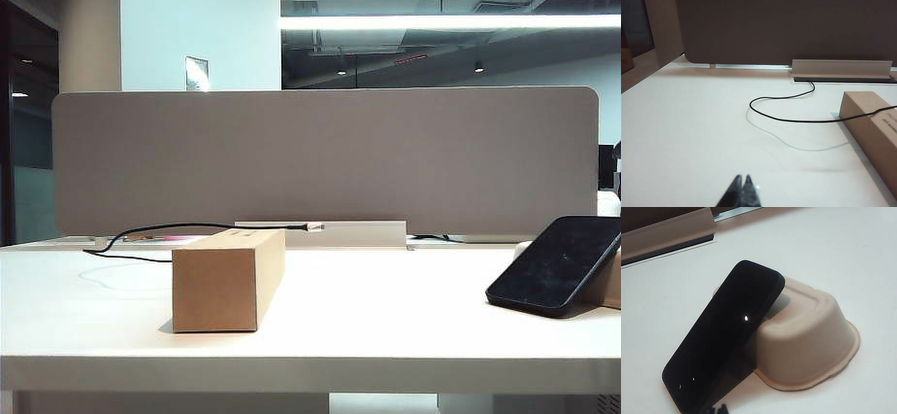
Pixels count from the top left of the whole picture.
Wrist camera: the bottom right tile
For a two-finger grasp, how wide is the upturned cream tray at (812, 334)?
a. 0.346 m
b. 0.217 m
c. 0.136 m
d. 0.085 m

d

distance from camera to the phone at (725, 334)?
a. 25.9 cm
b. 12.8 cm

a

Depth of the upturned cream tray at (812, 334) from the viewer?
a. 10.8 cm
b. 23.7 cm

b

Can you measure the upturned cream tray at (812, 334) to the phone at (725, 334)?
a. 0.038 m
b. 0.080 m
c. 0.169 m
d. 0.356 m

b

